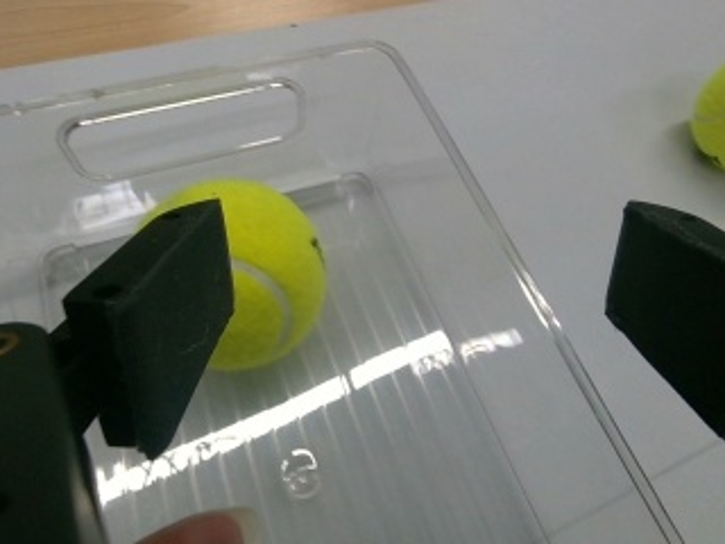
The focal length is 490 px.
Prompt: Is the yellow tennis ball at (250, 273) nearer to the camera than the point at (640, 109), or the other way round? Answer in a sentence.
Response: The yellow tennis ball at (250, 273) is nearer.

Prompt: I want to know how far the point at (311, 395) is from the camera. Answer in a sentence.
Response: The point at (311, 395) sits about 196 millimeters away.

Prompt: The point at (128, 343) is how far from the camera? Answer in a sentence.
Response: Its depth is about 71 millimeters.

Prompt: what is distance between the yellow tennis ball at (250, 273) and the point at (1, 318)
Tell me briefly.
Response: Somewhere around 124 millimeters.

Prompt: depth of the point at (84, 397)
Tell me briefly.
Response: Depth: 72 millimeters.

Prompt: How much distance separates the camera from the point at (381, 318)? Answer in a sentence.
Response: That's 213 millimeters.

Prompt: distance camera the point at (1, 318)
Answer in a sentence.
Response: I'd say 205 millimeters.

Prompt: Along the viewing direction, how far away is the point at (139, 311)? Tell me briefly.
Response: Estimated at 72 millimeters.

